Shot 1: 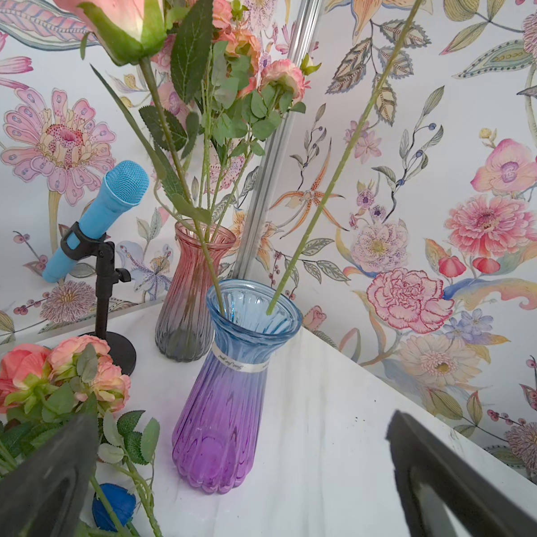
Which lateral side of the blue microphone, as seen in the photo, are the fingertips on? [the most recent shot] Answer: right
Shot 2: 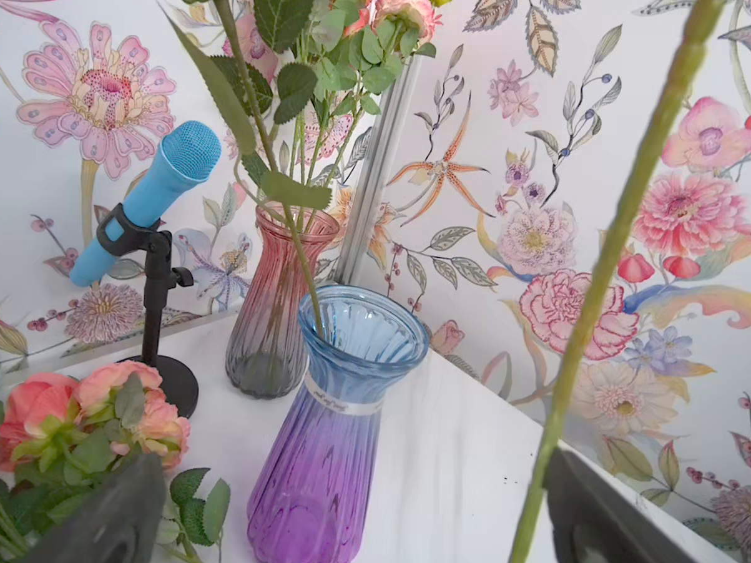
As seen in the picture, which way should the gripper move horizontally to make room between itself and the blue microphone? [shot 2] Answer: right
